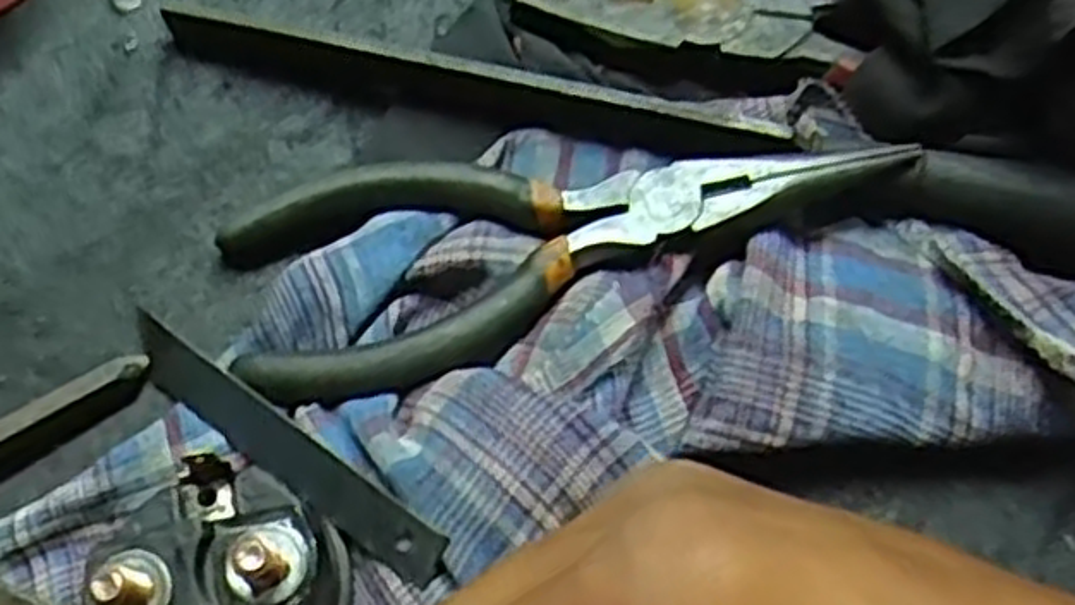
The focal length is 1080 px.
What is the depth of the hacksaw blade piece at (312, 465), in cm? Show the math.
Edges: (140, 337), (446, 571)
Physical size parallel to the image plane ≈ 8.0 cm
Size in the image = √((446 − 140)² + (571 − 337)²) = 385 px
Depth = focal length × physical size / size in the image = 1080 × 8.0 / 385 = 22.4 cm
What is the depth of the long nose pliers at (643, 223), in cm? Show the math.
Edges: (232, 371), (916, 144)
Physical size parallel to the image plane ≈ 15.6 cm
Size in the image = √((916 − 232)² + (371 − 144)²) = 721 px
Depth = focal length × physical size / size in the image = 1080 × 15.6 / 721 = 23.4 cm
